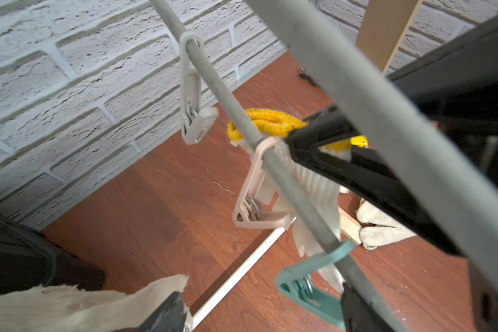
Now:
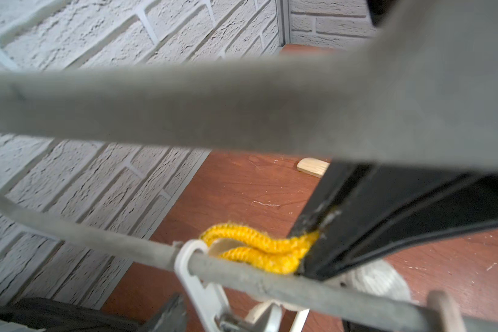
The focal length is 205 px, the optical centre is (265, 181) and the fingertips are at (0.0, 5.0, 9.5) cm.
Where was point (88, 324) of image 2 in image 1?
[10, 240]
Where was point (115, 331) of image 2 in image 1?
[32, 254]
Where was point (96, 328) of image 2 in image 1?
[15, 246]
